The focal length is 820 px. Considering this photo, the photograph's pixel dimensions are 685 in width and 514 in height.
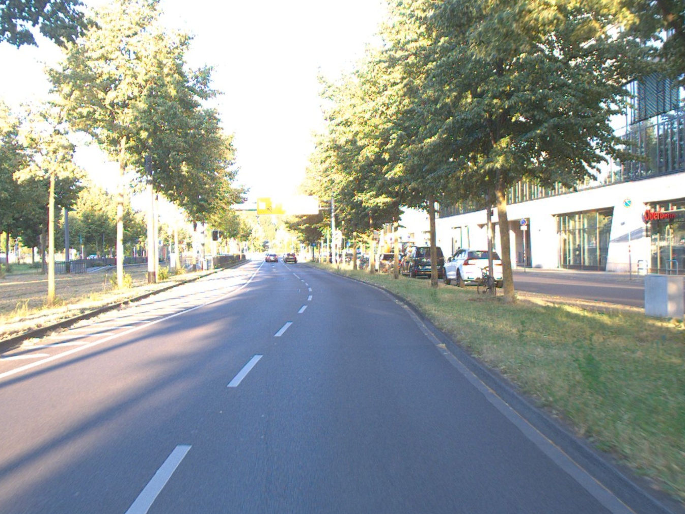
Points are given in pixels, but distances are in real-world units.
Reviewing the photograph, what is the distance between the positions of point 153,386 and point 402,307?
13.6 m

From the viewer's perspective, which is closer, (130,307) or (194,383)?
(194,383)

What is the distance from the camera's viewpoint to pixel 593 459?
6.05m

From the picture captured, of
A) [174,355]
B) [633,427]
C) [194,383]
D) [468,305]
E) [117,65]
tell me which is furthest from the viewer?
[117,65]

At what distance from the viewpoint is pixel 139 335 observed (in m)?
14.6

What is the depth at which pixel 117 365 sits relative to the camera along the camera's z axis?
35.5 feet

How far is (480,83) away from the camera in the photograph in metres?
20.4

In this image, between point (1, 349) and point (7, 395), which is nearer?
point (7, 395)

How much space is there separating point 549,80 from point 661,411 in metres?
14.8

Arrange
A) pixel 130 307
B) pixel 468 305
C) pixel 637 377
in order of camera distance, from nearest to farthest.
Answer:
1. pixel 637 377
2. pixel 468 305
3. pixel 130 307

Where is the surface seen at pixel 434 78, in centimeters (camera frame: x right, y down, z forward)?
(224, -415, 2009)

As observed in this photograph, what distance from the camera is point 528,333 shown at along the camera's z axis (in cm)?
1306

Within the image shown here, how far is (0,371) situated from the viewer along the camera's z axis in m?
10.00

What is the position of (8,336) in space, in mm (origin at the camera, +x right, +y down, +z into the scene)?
(-5329, 1209, 12923)

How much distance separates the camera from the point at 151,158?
35726 mm

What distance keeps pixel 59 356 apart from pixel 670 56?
10814mm

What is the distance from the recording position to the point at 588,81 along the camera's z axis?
19.7 metres

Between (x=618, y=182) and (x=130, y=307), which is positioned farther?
(x=618, y=182)

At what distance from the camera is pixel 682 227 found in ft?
133

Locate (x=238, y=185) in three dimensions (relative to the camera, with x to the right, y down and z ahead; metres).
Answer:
(-7.81, -5.07, 61.13)

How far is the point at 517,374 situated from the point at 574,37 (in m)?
4.16

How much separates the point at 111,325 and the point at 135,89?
15.0 m

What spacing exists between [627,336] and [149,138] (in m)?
24.9
